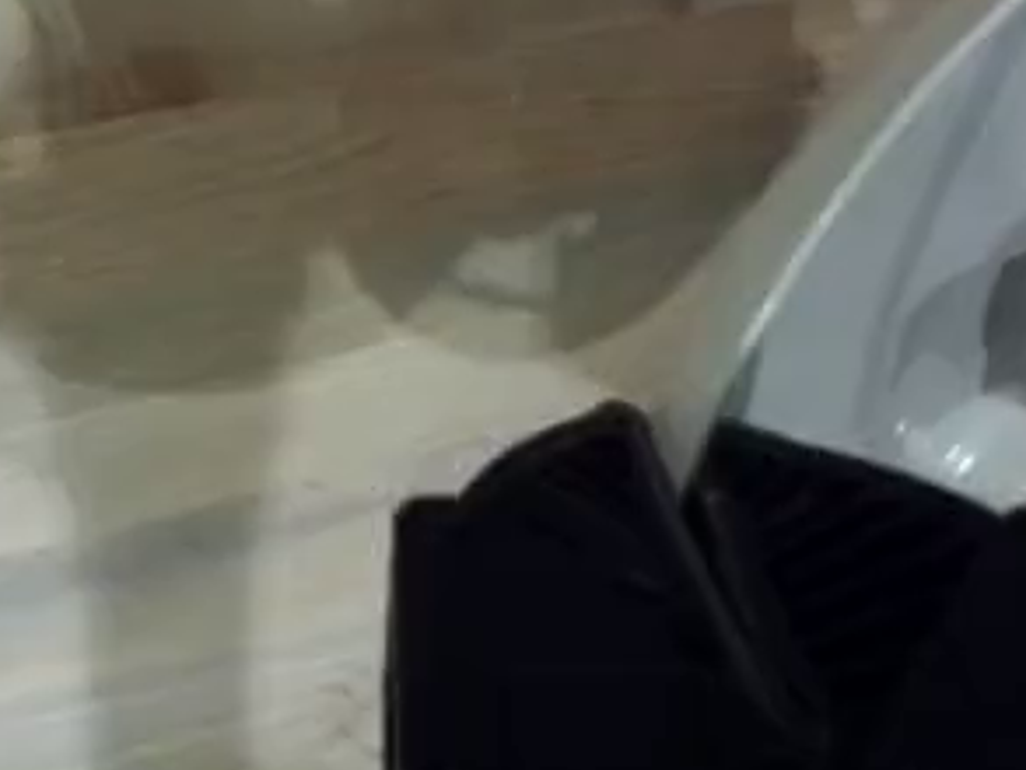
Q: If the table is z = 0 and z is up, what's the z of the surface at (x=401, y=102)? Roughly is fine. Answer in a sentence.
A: The surface at (x=401, y=102) is 0 millimeters above the table.
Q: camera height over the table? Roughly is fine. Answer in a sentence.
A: The camera is 385 millimeters above the table.
